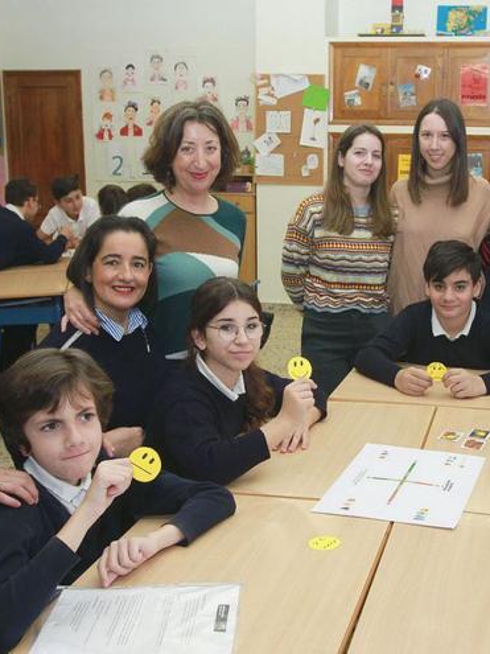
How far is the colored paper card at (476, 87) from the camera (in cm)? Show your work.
Edges: (474, 63), (474, 106)
True span ≈ 36.5 cm
Span in the image = 106 - 63 = 43 px
Focal length ≈ 800 px
Depth = focal length * true span / span in the image = 800 * 36.5 / 43 = 679.1 cm
